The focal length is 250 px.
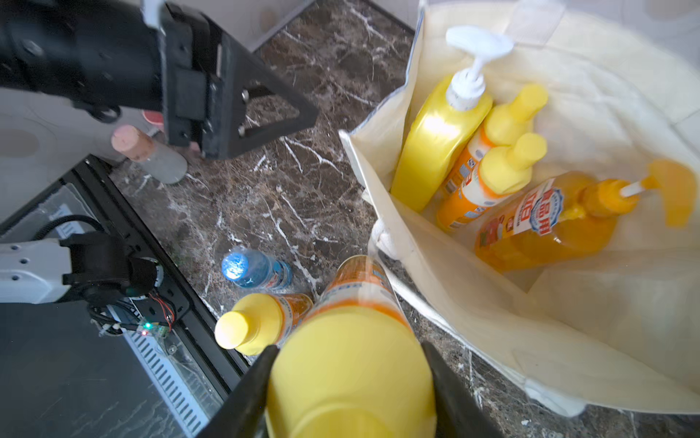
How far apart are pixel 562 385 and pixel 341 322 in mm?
205

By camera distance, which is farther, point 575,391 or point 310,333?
point 575,391

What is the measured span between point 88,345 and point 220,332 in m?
0.432

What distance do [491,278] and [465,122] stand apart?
24.8 centimetres

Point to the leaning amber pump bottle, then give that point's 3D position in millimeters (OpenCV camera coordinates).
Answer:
(549, 223), at (219, 6, 267)

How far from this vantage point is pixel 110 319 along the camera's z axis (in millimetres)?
415

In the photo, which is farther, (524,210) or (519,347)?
(524,210)

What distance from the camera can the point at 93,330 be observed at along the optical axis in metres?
0.434

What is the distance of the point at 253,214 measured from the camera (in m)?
0.483

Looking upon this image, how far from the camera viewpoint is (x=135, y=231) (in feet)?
1.554

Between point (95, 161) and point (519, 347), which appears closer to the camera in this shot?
point (519, 347)

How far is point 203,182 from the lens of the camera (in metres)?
0.507

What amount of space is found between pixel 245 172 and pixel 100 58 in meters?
0.385

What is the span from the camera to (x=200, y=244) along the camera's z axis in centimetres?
47.3

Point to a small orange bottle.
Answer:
[356, 288]

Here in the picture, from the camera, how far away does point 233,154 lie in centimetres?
16.5

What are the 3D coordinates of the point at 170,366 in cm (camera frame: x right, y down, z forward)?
(-30.3, 23.4, 41.4)

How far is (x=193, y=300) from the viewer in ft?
1.456

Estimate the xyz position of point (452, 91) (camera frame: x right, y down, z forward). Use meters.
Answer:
(0.108, -0.123, 0.255)

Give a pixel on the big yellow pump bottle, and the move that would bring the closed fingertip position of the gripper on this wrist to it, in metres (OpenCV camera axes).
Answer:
(436, 144), offset (0.101, -0.130, 0.190)

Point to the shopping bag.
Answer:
(474, 303)
